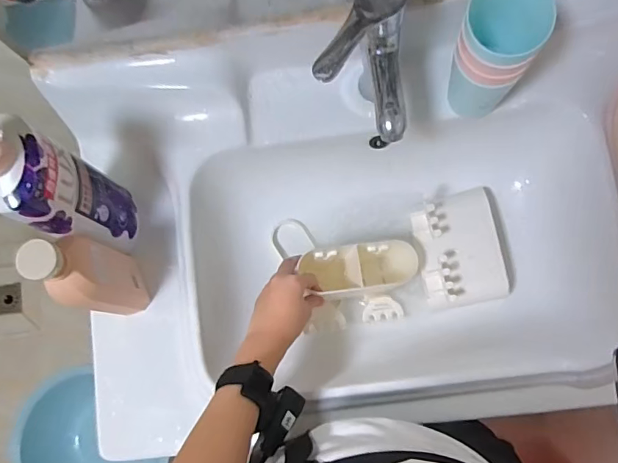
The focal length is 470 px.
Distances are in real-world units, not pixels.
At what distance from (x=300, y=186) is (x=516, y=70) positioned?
0.979ft

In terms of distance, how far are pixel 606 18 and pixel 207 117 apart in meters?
0.484

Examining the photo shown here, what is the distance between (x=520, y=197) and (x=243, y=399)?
465 mm

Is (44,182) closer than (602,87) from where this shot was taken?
Yes

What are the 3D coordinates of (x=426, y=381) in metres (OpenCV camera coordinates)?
(0.143, 0.181, 0.537)

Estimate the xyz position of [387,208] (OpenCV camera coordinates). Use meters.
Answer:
(0.117, -0.031, 0.686)

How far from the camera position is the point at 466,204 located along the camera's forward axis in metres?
0.634

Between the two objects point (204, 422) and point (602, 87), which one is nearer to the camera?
point (204, 422)

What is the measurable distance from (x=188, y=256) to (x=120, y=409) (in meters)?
0.206

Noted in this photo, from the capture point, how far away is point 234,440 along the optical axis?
388mm

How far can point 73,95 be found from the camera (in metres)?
0.597

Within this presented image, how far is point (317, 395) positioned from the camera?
0.527 metres

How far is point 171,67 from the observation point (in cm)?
58.4

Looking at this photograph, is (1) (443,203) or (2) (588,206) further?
(1) (443,203)

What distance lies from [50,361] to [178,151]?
1.124 meters

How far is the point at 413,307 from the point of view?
667mm

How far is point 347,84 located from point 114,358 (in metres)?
0.449

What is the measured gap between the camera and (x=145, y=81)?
1.941 ft

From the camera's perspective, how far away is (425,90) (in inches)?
23.81

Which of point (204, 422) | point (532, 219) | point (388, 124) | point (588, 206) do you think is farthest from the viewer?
point (532, 219)

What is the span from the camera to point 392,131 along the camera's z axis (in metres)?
0.486

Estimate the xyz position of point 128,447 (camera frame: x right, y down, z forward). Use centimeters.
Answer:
(-21.9, 26.4, 55.2)

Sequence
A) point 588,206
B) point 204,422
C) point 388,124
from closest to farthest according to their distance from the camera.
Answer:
point 204,422, point 388,124, point 588,206
